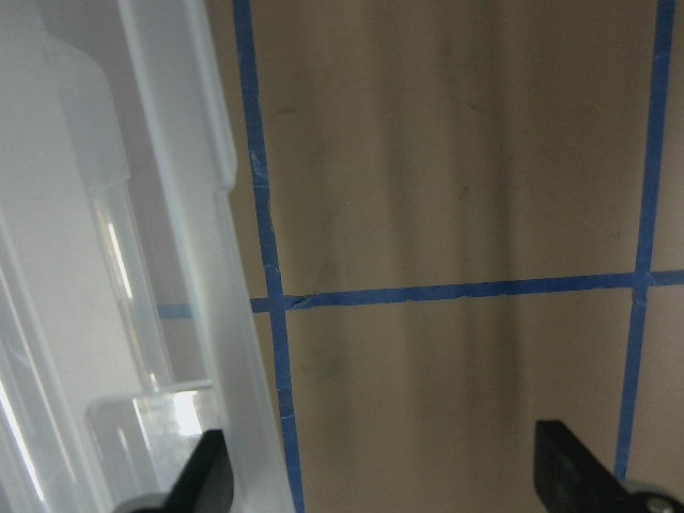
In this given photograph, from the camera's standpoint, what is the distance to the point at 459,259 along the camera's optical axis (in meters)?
0.32

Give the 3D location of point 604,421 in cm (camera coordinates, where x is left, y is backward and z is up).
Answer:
(-18.1, -34.9, -11.9)

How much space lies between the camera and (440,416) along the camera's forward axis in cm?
34.7

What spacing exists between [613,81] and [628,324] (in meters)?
0.16

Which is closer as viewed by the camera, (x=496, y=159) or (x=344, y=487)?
(x=496, y=159)

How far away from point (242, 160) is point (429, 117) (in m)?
0.12

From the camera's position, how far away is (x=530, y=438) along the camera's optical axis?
35.2 centimetres

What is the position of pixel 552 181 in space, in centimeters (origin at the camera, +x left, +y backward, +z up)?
(-12.5, -30.2, 4.4)

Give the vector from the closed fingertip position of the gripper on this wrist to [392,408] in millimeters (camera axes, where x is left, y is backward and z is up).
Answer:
(-20, -185, -49)

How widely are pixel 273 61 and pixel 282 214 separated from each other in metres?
0.09

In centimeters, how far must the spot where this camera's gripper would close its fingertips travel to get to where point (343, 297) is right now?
16.6

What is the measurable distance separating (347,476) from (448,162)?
233 millimetres

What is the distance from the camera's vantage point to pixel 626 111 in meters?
0.29

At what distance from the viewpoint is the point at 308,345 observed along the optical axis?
0.33 metres

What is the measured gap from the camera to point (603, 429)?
13.80 inches

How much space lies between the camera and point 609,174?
302 mm

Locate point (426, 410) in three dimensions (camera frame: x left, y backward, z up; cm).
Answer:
(-5.5, -34.5, -11.0)

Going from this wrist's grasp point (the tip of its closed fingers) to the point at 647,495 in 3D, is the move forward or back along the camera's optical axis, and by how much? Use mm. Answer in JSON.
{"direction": "back", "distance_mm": 53}

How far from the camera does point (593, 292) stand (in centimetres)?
32.2

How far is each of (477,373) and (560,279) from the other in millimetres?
84

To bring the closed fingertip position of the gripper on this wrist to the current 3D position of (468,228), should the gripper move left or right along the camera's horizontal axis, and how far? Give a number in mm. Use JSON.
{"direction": "right", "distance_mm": 65}

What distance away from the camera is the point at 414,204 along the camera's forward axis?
30.6 centimetres

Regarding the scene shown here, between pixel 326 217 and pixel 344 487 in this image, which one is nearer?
pixel 326 217

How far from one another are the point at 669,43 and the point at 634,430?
25.7 centimetres

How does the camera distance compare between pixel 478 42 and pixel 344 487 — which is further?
pixel 344 487
